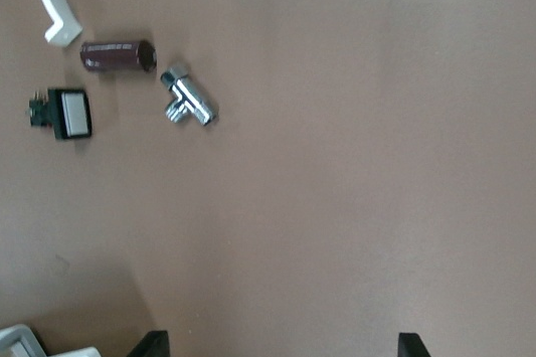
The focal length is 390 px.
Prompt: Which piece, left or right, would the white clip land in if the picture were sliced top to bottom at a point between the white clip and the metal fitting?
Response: left

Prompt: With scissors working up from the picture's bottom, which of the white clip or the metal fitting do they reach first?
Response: the metal fitting

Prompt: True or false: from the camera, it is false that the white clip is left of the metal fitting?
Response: false

